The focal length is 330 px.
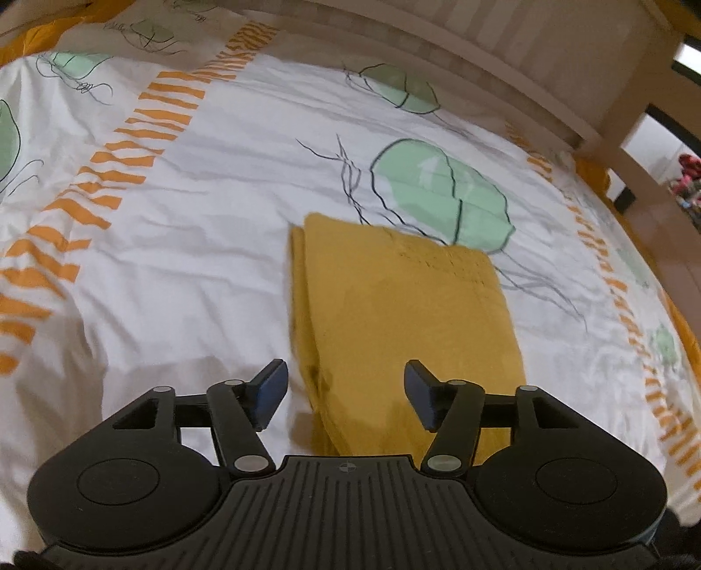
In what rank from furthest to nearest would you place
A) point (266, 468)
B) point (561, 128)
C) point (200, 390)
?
1. point (561, 128)
2. point (200, 390)
3. point (266, 468)

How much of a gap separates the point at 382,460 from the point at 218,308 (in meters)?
0.186

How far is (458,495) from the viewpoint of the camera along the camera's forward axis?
50 millimetres

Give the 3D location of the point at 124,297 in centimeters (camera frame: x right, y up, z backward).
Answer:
(-15.7, -0.3, -19.4)

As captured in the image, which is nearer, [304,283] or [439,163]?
[304,283]

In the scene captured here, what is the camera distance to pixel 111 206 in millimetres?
235

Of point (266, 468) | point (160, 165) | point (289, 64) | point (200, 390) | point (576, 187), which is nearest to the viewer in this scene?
point (266, 468)

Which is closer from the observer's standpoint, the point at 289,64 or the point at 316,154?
the point at 316,154

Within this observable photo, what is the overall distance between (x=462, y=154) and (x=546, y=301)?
328 mm

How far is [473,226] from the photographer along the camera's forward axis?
0.417 m

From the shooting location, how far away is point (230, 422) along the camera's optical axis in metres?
0.077

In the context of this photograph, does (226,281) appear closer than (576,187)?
Yes

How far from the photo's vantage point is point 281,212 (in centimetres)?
30.5

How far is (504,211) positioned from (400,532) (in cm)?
51.6

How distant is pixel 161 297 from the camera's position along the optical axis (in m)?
0.205

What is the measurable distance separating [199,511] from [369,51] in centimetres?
108.1

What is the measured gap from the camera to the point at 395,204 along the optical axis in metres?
0.396

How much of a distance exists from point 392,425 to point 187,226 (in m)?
0.225

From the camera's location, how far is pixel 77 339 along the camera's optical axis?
0.506 ft

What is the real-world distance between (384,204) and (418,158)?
133 mm

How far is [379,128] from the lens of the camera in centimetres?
45.8

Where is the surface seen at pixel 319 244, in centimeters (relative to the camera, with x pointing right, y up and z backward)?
(-2.2, 4.2, -28.0)

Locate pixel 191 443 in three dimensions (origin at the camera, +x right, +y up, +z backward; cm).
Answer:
(-8.7, -8.4, -15.6)
